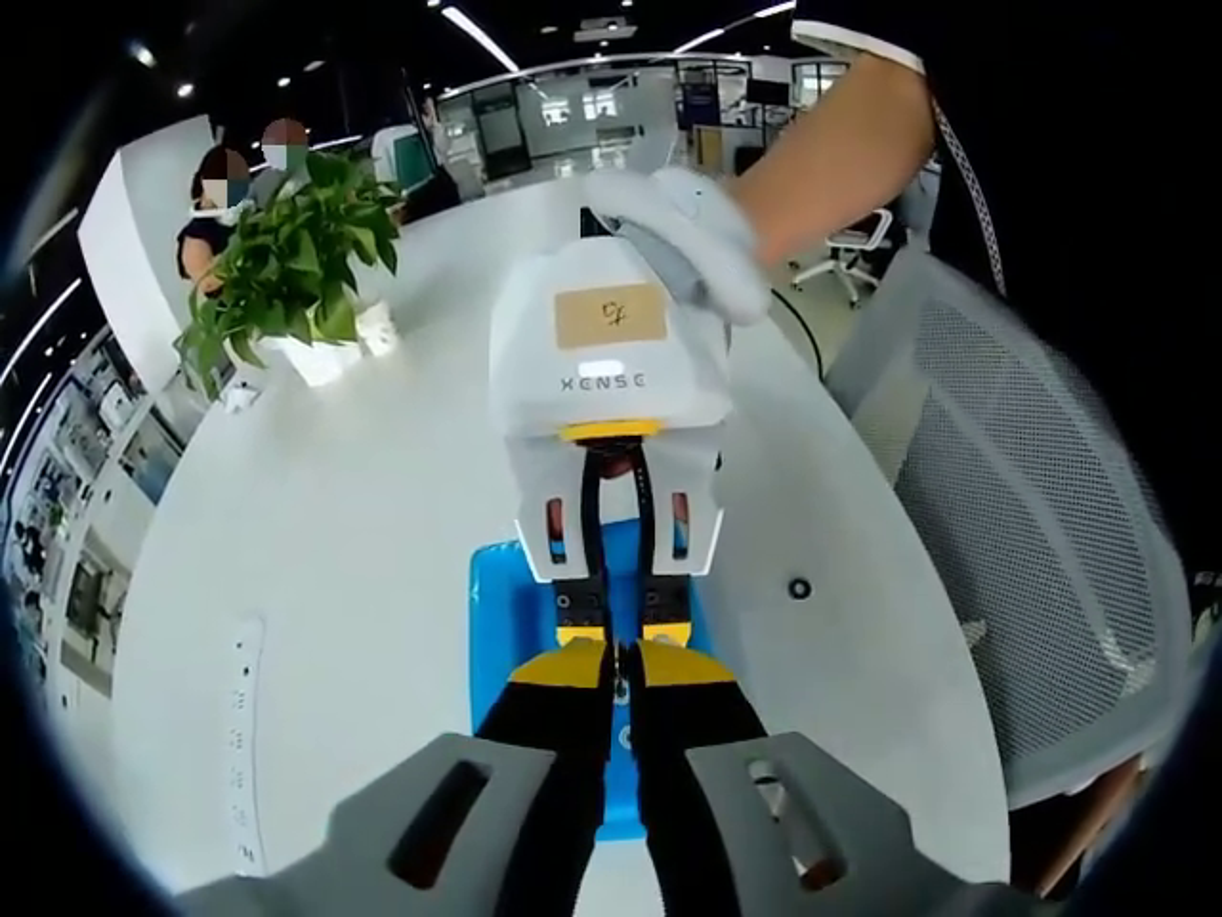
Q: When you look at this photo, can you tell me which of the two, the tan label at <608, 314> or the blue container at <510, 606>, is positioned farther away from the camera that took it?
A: The blue container is the farther one.
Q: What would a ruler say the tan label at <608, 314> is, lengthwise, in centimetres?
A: Roughly 2.6 cm.
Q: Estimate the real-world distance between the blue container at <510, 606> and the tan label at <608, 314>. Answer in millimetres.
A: I'd say 209 mm.
